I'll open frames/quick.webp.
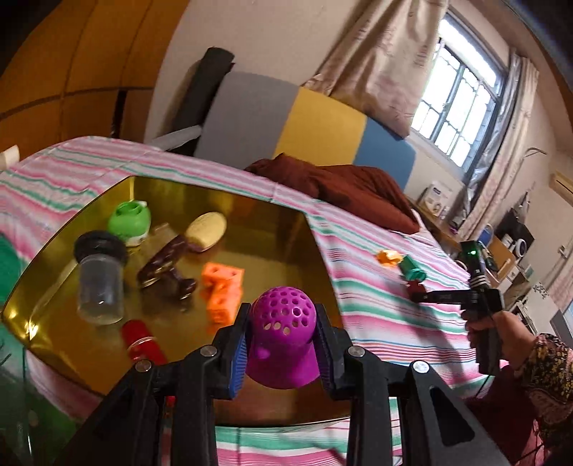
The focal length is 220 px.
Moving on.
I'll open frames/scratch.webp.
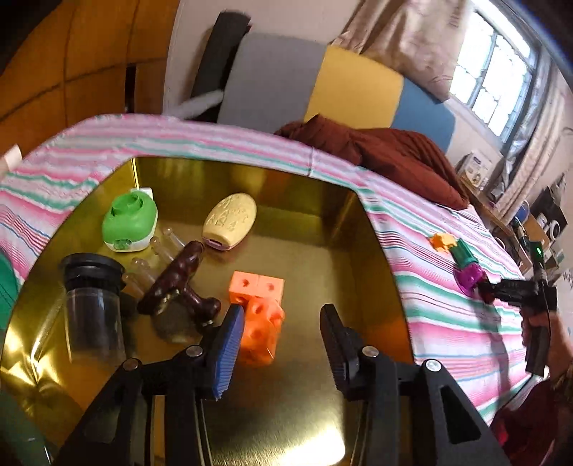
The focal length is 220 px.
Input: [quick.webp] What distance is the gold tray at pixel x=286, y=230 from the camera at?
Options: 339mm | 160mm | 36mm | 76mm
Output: 339mm
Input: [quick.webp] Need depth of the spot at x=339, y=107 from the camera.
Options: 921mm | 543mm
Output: 921mm
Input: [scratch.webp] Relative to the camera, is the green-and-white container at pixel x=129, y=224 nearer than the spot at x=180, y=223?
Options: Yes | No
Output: Yes
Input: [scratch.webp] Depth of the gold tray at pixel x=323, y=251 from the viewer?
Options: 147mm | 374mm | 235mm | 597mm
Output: 235mm
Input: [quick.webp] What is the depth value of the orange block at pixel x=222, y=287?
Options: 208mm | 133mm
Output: 208mm
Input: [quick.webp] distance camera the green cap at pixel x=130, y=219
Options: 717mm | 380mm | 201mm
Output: 201mm
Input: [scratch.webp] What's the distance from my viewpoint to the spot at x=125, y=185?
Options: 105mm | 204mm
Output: 204mm
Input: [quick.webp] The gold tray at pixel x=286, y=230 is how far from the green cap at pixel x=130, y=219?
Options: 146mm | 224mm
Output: 224mm
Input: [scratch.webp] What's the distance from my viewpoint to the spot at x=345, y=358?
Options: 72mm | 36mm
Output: 72mm
